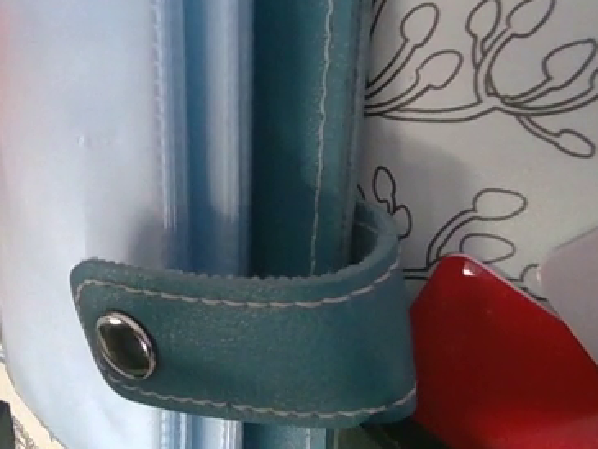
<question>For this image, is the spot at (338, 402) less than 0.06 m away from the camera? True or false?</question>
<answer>False.</answer>
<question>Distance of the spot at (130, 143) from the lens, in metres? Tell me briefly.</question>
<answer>Around 0.085 m.</answer>
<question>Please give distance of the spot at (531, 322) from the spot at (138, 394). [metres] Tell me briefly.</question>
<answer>Roughly 0.045 m.</answer>
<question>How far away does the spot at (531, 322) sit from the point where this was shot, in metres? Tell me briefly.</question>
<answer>About 0.081 m.</answer>
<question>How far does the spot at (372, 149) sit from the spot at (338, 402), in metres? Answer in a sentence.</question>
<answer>I get 0.029 m.</answer>
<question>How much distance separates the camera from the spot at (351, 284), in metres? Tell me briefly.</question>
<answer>Roughly 0.075 m from the viewpoint.</answer>
